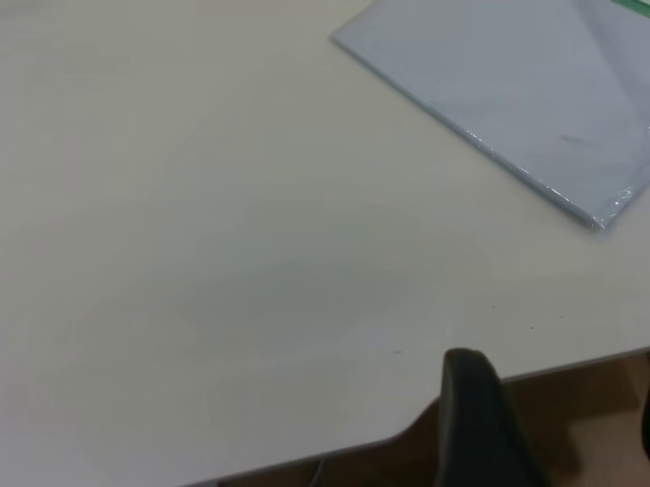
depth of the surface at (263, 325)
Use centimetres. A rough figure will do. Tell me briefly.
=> From the lens, the surface at (263, 325) is about 49 cm away.
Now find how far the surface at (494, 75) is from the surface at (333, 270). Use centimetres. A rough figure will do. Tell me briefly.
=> Between the surface at (333, 270) and the surface at (494, 75), the distance is 25 cm.
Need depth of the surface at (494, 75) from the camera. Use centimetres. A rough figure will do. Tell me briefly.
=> The z-distance from the camera to the surface at (494, 75) is 59 cm.
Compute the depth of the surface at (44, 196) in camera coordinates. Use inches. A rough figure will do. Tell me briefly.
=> The distance from the camera to the surface at (44, 196) is 21 in.
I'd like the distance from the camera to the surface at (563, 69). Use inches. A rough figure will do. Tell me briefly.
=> In camera coordinates, the surface at (563, 69) has a depth of 23 in.
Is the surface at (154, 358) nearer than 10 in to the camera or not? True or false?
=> False
